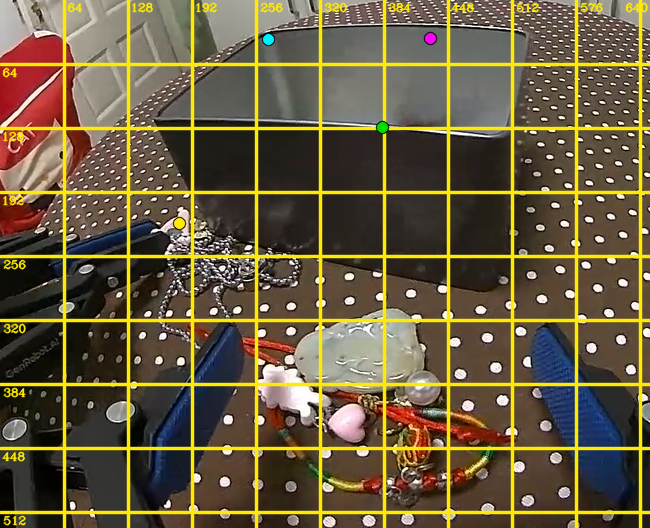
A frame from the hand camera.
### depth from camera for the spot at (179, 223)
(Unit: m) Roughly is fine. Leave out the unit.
0.21

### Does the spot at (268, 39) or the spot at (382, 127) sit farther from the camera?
spot at (268, 39)

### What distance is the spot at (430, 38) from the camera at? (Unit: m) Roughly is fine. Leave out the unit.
0.16

